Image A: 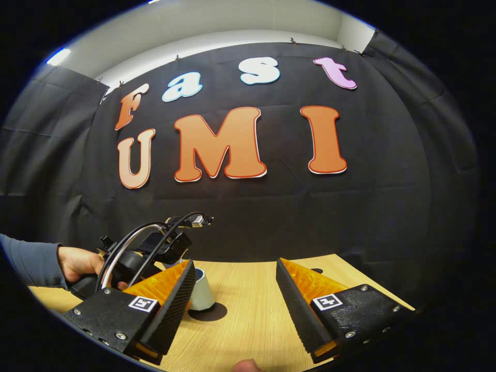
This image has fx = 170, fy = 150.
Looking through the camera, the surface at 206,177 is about 61.8 cm away.
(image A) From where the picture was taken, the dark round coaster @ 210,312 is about 27.0 cm away.
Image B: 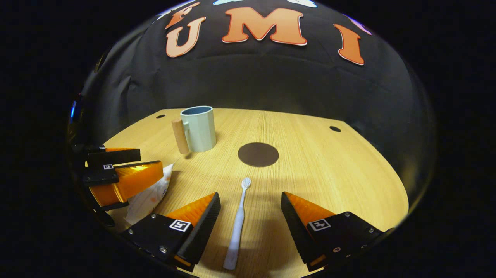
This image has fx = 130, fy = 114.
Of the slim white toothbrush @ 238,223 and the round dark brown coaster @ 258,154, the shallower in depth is the slim white toothbrush.
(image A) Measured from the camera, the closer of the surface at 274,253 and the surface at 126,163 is the surface at 274,253.
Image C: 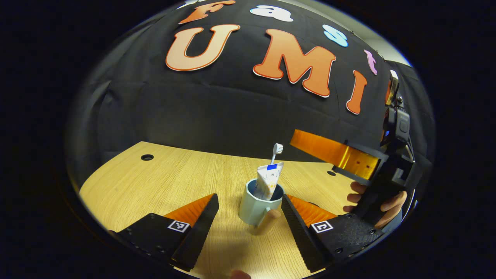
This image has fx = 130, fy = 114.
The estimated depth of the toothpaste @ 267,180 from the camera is 18.4 cm.
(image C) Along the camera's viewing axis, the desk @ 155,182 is 28.6 cm out.
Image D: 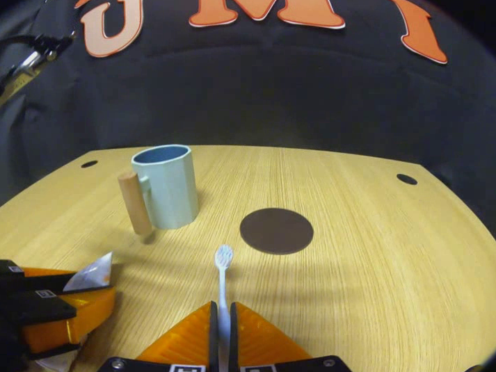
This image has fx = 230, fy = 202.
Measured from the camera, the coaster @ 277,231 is 26.9 cm away.
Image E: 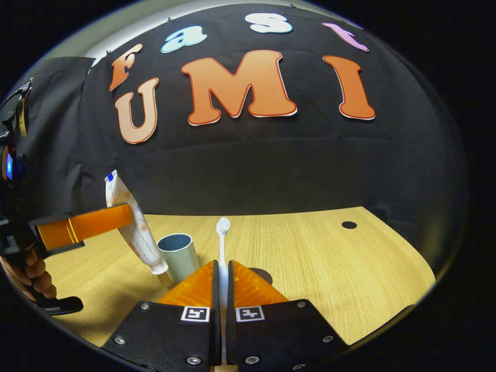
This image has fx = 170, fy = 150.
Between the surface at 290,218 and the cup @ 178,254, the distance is 39.6 cm.
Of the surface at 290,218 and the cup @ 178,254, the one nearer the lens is the cup @ 178,254.
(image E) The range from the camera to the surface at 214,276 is 10.9 cm.
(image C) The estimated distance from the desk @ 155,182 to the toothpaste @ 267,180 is 34.2 cm.
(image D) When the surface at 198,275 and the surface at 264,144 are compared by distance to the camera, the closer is the surface at 198,275.
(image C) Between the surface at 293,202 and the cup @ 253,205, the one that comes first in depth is the surface at 293,202.
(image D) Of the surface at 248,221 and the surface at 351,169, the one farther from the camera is the surface at 351,169.
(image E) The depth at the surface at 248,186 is 57.7 cm.
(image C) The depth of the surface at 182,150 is 52.9 cm.
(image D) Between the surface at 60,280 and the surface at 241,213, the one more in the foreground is the surface at 60,280.
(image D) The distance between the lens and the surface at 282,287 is 19.3 cm.
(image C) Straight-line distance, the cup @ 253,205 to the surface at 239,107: 40.7 cm.
